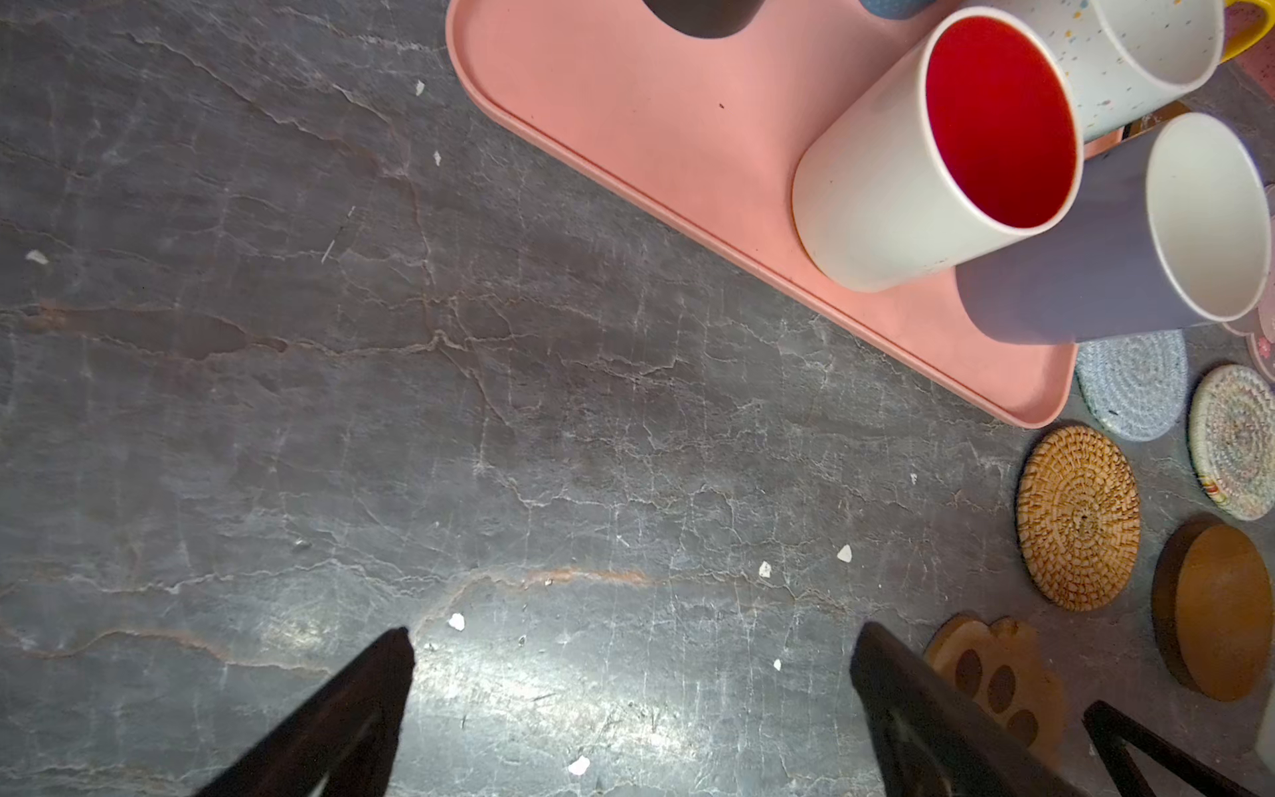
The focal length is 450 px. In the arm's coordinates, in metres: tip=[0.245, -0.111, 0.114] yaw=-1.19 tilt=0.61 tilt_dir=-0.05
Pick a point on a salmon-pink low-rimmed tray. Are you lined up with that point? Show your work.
Salmon-pink low-rimmed tray: pixel (688, 120)
Spot straight below the gripper: (560, 541)
Offset right in the image ≈ 0.062 m
Offset up in the image ≈ 0.190 m
Image right, in the arm's axes = (cos(yaw), sin(yaw)) = (cos(-1.19), sin(-1.19)) = (0.372, -0.928)
Image up, in the arm's axes = (-sin(yaw), cos(yaw)) = (0.928, 0.372)
Move = offset right * image right + offset up * image up = 0.062 * (0.372, -0.928) + 0.190 * (0.928, 0.372) = (0.199, 0.013) m
New position = tip + move = (0.245, -0.111) + (0.199, 0.013) = (0.444, -0.098) m
Length of the move = sqrt(0.199^2 + 0.013^2) = 0.199 m
Lined up (within 0.02 m)? 0.199 >= 0.02, so no
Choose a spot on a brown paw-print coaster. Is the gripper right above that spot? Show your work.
Brown paw-print coaster: pixel (985, 659)
Spot straight below the gripper: (560, 541)
Offset right in the image ≈ 0.237 m
Offset up in the image ≈ -0.075 m
Image right, in the arm's axes = (cos(yaw), sin(yaw)) = (cos(-1.19), sin(-1.19)) = (0.372, -0.928)
Image up, in the arm's axes = (-sin(yaw), cos(yaw)) = (0.928, 0.372)
Move = offset right * image right + offset up * image up = 0.237 * (0.372, -0.928) + (-0.075) * (0.928, 0.372) = (0.019, -0.248) m
New position = tip + move = (0.245, -0.111) + (0.019, -0.248) = (0.264, -0.359) m
Length of the move = sqrt(0.019^2 + (-0.248)^2) = 0.249 m
Lined up (within 0.02 m)? 0.249 >= 0.02, so no
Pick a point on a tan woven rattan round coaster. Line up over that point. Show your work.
Tan woven rattan round coaster: pixel (1078, 488)
Spot straight below the gripper: (560, 541)
Offset right in the image ≈ 0.324 m
Offset up in the image ≈ 0.010 m
Image right, in the arm's axes = (cos(yaw), sin(yaw)) = (cos(-1.19), sin(-1.19)) = (0.372, -0.928)
Image up, in the arm's axes = (-sin(yaw), cos(yaw)) = (0.928, 0.372)
Move = offset right * image right + offset up * image up = 0.324 * (0.372, -0.928) + 0.010 * (0.928, 0.372) = (0.130, -0.297) m
New position = tip + move = (0.245, -0.111) + (0.130, -0.297) = (0.375, -0.408) m
Length of the move = sqrt(0.130^2 + (-0.297)^2) = 0.324 m
Lined up to begin with (within 0.02 m)? 0.324 >= 0.02, so no
